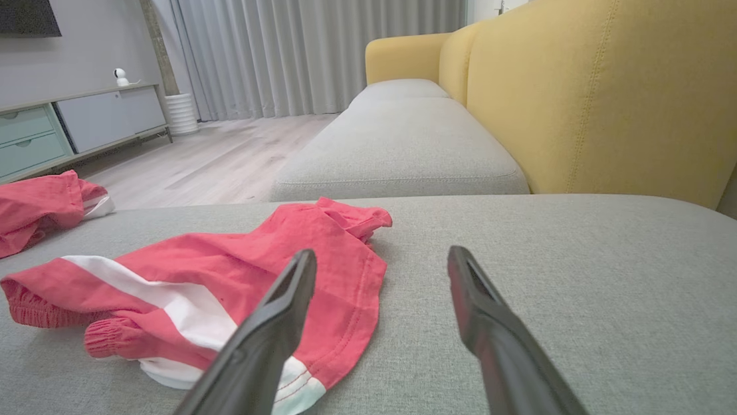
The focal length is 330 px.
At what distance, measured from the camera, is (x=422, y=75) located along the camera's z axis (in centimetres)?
275.1

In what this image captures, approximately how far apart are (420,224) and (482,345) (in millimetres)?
294

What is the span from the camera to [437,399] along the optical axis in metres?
0.182

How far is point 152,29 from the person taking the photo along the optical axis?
3.094m

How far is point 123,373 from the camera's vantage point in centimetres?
21.7

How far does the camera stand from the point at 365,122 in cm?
104.8

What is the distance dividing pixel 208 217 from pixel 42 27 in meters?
2.862

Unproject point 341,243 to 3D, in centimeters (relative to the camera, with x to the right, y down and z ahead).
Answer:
(-2.1, 2.9, 26.1)

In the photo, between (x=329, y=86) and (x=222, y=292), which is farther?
(x=329, y=86)

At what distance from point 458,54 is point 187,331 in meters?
1.880

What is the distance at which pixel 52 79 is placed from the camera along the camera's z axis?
91.61 inches

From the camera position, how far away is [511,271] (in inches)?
10.90

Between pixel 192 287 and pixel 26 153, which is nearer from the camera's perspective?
pixel 192 287

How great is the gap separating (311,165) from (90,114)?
2.325 m

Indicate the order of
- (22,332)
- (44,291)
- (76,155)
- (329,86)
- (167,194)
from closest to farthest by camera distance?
(44,291)
(22,332)
(167,194)
(76,155)
(329,86)

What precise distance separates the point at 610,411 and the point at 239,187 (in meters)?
1.777

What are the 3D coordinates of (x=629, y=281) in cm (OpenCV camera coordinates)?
(21.6, 6.1, 25.7)

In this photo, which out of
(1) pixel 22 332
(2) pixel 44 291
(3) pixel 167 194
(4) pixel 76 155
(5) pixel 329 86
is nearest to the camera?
(2) pixel 44 291

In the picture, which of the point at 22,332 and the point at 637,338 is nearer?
the point at 637,338

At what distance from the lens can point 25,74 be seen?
84.48 inches

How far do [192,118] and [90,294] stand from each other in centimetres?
360.9

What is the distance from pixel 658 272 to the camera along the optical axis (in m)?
0.265

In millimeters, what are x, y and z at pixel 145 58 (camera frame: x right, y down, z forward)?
(-2107, -1411, 3205)
